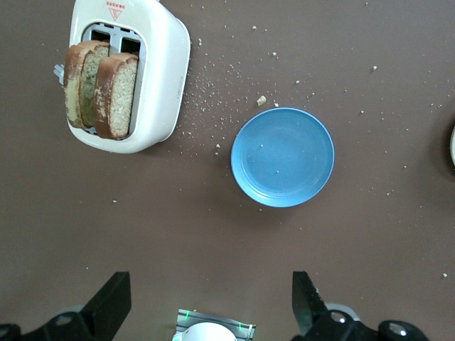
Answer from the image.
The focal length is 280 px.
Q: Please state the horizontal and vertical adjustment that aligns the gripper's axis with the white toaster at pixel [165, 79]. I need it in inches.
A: 3.3 inches left, 7.0 inches up
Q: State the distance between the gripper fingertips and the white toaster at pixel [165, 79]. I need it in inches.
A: 12.4 inches
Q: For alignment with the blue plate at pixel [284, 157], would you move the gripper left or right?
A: right
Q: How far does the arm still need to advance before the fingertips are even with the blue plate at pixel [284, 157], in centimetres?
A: 39.1 centimetres
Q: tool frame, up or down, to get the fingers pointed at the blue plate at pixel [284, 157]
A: up
